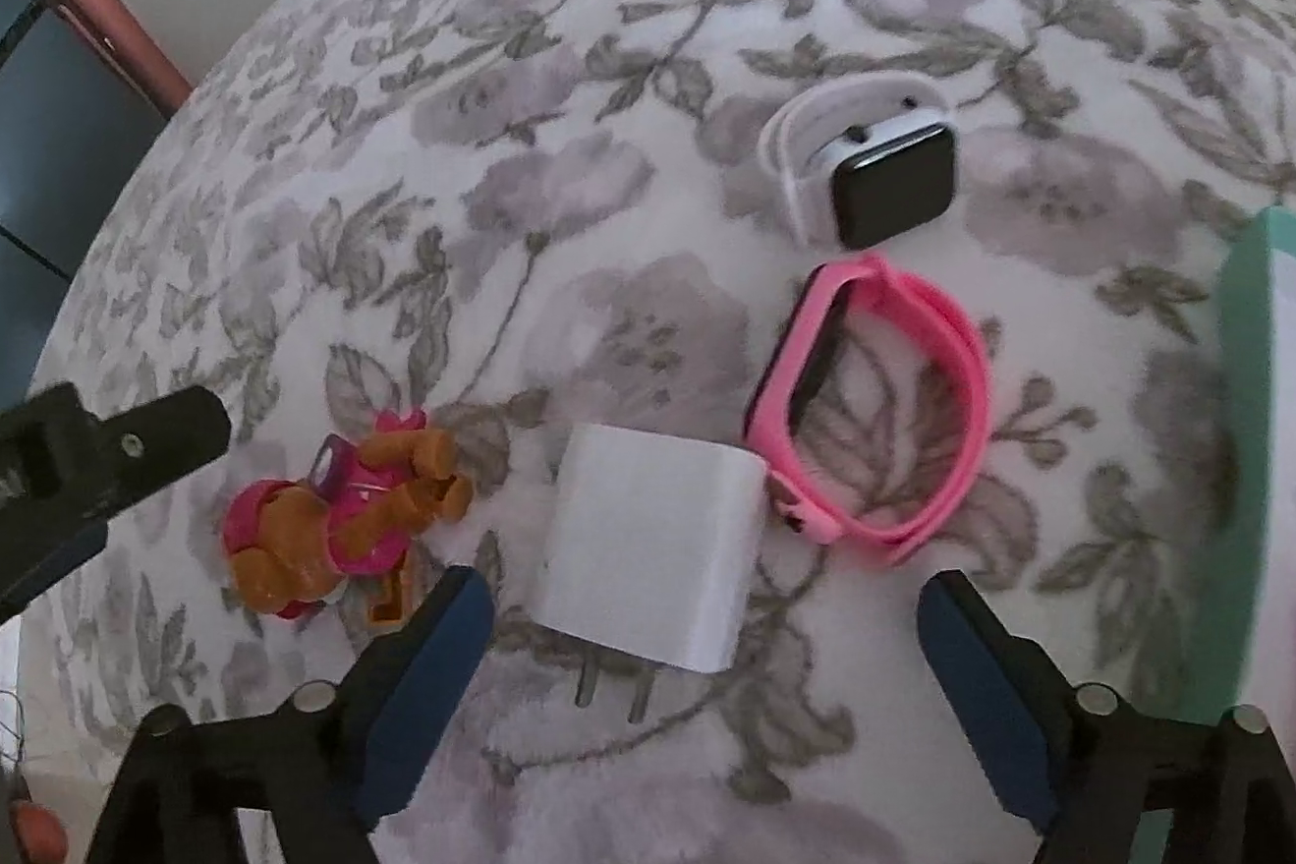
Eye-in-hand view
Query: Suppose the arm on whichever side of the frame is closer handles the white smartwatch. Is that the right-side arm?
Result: yes
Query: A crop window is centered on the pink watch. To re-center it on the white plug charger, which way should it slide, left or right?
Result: left
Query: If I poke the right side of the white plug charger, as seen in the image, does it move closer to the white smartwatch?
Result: no
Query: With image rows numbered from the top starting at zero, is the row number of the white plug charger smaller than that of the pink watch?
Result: no
